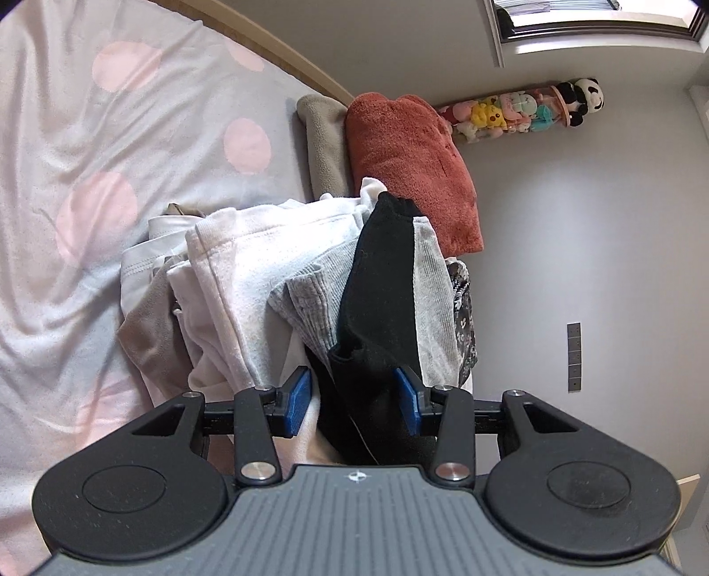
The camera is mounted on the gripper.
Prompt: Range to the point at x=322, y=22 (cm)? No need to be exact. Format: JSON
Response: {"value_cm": 96}

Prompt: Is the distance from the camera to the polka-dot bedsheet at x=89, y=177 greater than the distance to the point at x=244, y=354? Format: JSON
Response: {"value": true}

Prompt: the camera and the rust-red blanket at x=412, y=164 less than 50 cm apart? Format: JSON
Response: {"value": true}

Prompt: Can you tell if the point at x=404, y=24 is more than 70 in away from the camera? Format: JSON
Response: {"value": false}

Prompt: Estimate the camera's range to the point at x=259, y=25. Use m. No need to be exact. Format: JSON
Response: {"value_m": 0.91}

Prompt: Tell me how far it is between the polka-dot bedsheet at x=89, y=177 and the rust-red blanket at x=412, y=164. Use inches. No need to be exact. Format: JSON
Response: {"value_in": 14}

